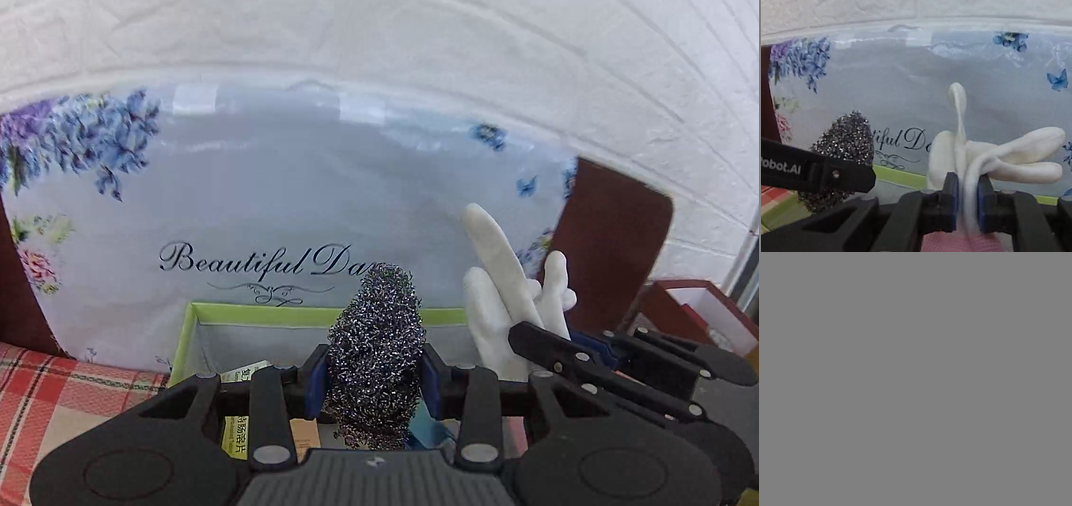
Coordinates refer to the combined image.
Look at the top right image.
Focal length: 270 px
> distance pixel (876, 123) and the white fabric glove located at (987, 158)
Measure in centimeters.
21.2 centimeters
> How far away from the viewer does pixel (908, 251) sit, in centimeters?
6.3 centimeters
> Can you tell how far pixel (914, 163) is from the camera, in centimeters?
32.0 centimeters
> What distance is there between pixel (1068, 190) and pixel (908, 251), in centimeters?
23.3 centimeters
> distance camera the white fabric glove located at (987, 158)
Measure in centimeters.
13.7 centimeters
